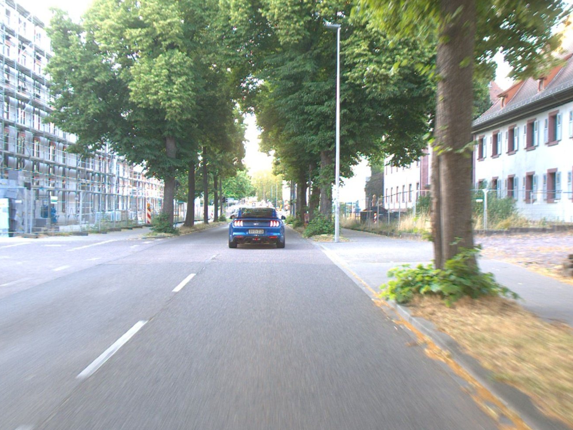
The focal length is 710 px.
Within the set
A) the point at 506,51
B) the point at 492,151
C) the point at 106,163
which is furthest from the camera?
the point at 106,163

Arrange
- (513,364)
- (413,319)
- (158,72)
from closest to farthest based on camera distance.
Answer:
(513,364) → (413,319) → (158,72)

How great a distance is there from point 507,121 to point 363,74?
19.0 metres

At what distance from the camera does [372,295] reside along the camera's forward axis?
11.7m

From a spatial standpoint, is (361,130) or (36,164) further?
(36,164)

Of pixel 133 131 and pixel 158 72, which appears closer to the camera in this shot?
pixel 158 72

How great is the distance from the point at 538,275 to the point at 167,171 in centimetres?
2708

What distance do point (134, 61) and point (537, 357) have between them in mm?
29755

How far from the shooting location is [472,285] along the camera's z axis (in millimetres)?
9531

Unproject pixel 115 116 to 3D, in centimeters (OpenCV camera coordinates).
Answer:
(-910, -498, 3759)

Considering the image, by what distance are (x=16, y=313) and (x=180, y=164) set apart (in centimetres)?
2923

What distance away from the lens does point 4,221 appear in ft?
113

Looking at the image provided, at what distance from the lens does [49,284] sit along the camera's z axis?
13264 millimetres

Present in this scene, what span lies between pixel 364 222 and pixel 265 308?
41.8m

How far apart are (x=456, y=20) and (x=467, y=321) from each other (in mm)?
3952

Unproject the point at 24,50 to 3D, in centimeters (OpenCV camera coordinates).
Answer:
(-1970, -1179, 5320)

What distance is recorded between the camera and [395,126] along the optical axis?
35995mm

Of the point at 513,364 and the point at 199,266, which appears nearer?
the point at 513,364

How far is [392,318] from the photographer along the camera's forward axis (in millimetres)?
9273

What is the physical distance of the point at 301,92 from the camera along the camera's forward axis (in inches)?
1312

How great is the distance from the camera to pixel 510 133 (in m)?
44.7

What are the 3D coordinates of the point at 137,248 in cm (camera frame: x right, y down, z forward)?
(-517, 111, 2467)

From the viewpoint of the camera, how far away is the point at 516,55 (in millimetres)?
16000
